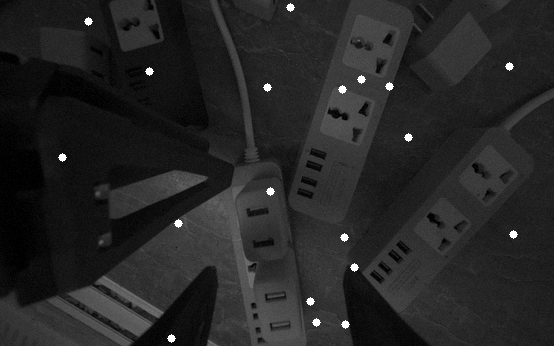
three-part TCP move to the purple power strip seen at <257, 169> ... Left by 0.015 meters / up by 0.016 meters / forward by 0.075 meters
